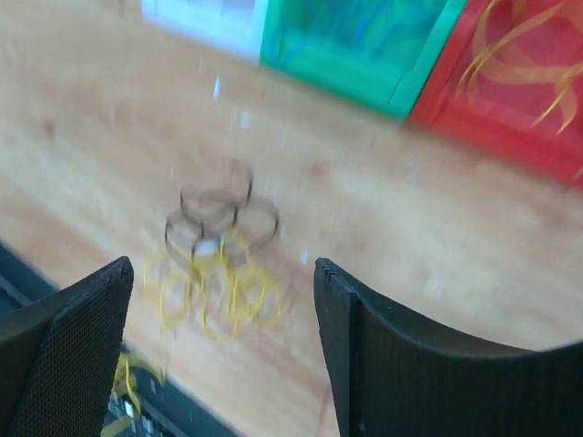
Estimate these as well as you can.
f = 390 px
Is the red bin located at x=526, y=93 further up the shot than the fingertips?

Yes.

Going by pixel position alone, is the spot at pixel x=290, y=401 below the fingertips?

Yes.

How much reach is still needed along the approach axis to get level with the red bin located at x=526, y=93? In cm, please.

Approx. 17.0 cm.

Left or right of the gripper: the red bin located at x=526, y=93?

Pretty sure it's right.

